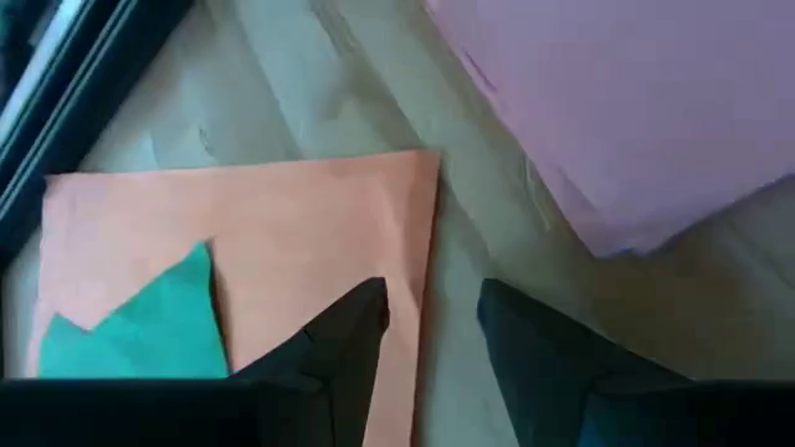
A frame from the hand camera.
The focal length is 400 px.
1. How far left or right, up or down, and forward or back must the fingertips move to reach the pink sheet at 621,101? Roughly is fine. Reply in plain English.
Looks like 5 centimetres to the right, 5 centimetres up and 1 centimetre forward.
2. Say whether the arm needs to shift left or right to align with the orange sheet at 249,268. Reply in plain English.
For the orange sheet at 249,268, it's left.
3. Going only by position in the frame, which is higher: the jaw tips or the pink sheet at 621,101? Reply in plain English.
In the frame, the pink sheet at 621,101 appears higher than the jaw tips.
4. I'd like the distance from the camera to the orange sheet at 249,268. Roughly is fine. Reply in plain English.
Somewhere near 17 centimetres.
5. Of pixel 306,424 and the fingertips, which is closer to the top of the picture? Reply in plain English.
The fingertips are nearer the top of the picture than pixel 306,424.
